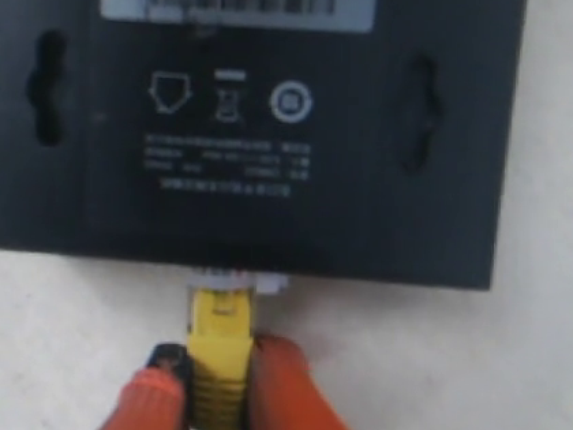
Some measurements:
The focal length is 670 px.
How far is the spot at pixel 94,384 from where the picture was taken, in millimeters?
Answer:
~132 mm.
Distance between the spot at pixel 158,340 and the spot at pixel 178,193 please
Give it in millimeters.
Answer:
~38 mm.
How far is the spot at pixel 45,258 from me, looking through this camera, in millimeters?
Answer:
~126 mm.
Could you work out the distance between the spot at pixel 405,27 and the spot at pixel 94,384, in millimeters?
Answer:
~88 mm.
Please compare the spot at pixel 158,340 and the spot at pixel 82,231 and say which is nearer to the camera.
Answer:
The spot at pixel 82,231.
